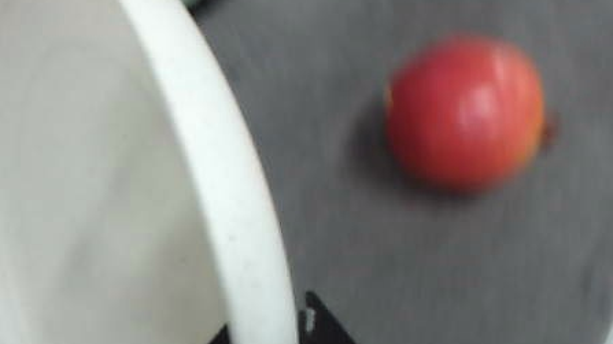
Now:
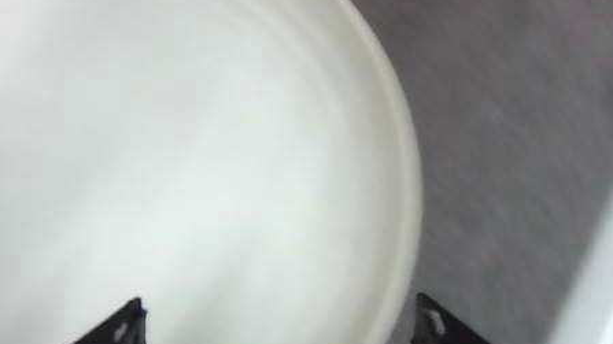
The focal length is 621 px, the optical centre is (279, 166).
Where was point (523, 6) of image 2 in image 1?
[503, 226]
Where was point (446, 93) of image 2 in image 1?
[448, 289]
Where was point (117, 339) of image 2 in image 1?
on the gripper
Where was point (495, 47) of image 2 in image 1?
[484, 255]
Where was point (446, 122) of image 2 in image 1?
[449, 311]
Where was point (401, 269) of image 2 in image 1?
out of view
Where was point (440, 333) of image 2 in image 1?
on the gripper
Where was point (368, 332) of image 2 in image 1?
out of view
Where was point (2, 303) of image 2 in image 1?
out of view
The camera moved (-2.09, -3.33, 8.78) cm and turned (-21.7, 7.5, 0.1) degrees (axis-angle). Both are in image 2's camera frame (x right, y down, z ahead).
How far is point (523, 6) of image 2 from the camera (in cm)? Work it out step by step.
In image 1: (503, 226)
Lens distortion: small
With the camera's turn undone = (503, 226) rotated by (21.7, -7.5, -0.1) degrees = (420, -13)
Parallax in x = 420 - 523 = -103 px
Pixels from centre = 420 - 279 = 141 px
Depth = (focal length × move right - pixels from centre × move ahead) / parallax = (621 × (-2.09) - 141 × 8.78) / (-103) = (-1297.89 - 1237.98) / (-103) = -2535.87 / (-103) = 24.6 cm
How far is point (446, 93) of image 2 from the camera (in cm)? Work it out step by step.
In image 1: (448, 289)
Lens distortion: small
With the camera's turn undone = (448, 289) rotated by (21.7, -7.5, -0.1) degrees = (362, 50)
Parallax in x = 362 - 446 = -84 px
Pixels from centre = 362 - 279 = 83 px
Depth = (focal length × move right - pixels from centre × move ahead) / parallax = (621 × (-2.09) - 83 × 8.78) / (-84) = (-1297.89 - 728.74) / (-84) = -2026.63 / (-84) = 24.1 cm
